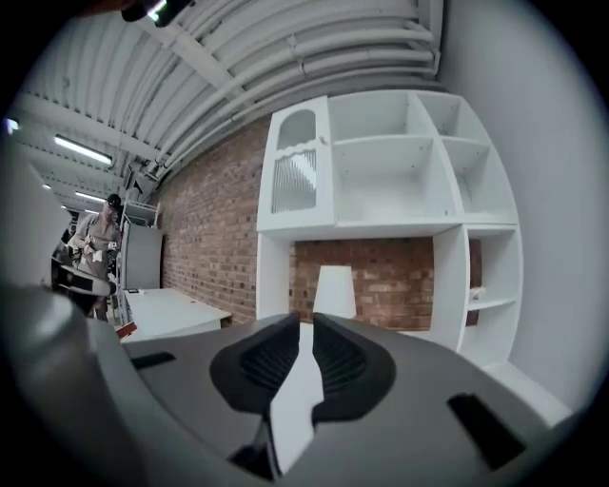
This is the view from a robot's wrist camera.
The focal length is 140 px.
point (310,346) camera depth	57 cm
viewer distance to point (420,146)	41 cm
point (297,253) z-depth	82 cm
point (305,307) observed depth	76 cm
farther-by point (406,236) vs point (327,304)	10 cm
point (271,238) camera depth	61 cm
